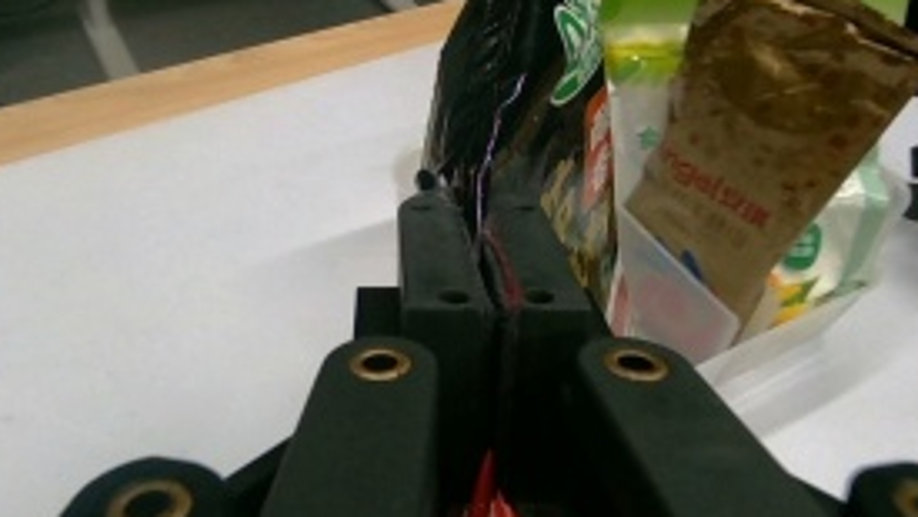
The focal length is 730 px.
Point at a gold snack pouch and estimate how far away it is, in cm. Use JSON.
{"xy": [802, 68], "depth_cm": 27.3}
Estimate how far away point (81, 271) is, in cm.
38.8
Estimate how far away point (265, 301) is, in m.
0.385
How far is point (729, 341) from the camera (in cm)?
32.8
